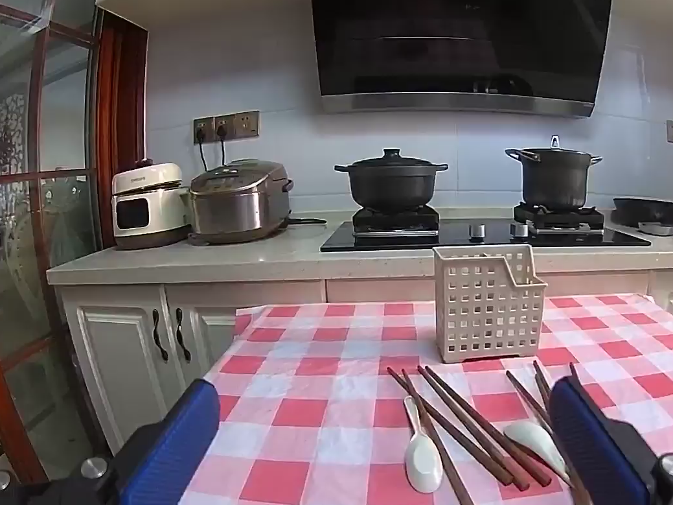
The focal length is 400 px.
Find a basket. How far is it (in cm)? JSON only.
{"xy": [489, 292], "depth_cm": 50.9}
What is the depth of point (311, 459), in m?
0.346
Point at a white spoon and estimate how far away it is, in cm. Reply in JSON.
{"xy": [424, 468], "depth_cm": 31.4}
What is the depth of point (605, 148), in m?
1.273
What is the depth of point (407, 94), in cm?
114.8
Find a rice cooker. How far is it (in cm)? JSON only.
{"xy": [151, 207], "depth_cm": 97.7}
